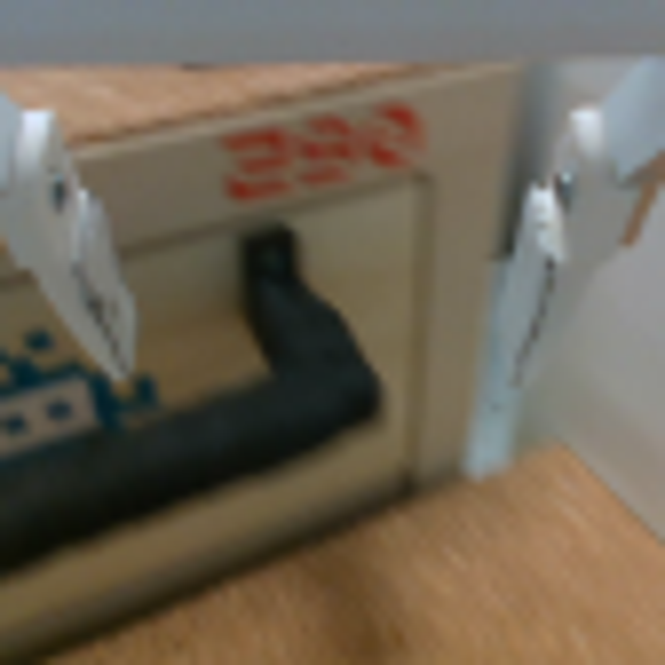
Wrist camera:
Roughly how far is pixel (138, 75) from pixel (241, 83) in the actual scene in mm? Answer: About 38 millimetres.
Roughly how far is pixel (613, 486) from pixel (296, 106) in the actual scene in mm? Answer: About 273 millimetres.
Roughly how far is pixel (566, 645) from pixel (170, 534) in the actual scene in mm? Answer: About 182 millimetres.
